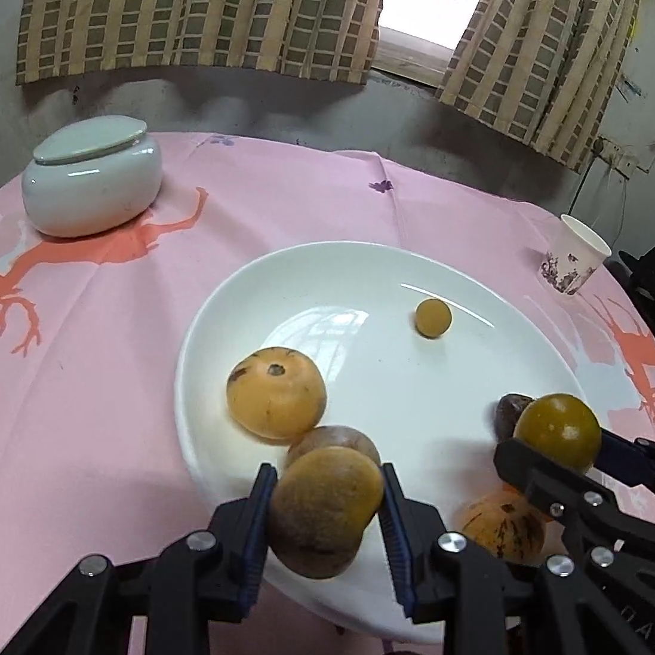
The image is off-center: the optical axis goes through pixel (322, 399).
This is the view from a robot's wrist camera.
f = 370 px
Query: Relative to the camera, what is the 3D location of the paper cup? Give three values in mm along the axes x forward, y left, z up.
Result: 306, -271, 138
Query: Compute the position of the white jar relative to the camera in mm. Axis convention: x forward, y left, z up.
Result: 212, 181, 160
